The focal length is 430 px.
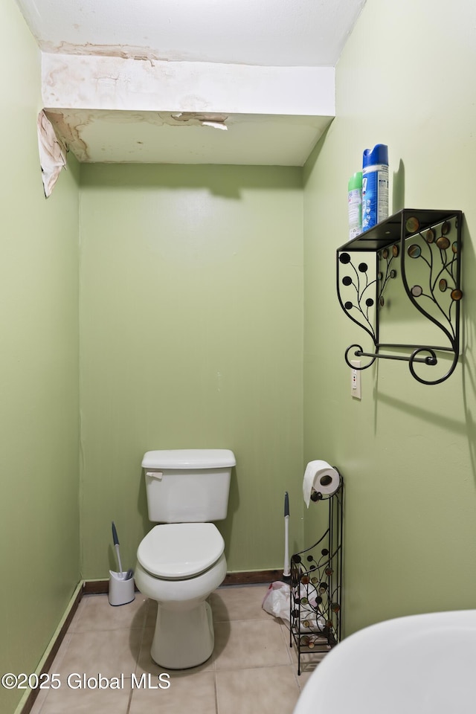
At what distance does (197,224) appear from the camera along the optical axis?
2203mm

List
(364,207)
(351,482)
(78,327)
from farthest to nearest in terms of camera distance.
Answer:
1. (78,327)
2. (351,482)
3. (364,207)

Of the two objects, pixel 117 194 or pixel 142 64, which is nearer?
pixel 142 64

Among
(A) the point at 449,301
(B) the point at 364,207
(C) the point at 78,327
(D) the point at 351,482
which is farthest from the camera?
(C) the point at 78,327

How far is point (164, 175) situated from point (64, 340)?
984mm

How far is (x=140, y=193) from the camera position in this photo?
7.18 feet

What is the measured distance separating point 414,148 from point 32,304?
4.33 ft

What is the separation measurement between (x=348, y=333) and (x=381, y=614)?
0.92 metres

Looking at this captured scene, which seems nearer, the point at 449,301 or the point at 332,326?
the point at 449,301

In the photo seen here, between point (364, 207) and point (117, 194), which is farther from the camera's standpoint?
point (117, 194)

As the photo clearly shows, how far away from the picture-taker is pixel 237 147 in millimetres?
2025

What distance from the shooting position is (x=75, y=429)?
6.91 ft

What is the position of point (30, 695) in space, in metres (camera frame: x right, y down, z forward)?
(-0.71, 1.16, 1.47)

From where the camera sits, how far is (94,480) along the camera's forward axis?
7.21 ft

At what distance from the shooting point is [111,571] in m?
2.17

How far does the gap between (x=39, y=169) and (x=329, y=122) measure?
1172mm

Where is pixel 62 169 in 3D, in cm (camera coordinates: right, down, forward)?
(-77, -83, 189)

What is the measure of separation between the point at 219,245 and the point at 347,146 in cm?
83

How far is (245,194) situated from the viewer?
2.22 metres

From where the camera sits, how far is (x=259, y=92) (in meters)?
1.72

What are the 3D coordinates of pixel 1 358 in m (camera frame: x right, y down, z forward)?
(-0.71, 0.00, 1.29)

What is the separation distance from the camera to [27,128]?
59.1 inches

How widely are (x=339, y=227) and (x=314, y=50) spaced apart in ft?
2.19
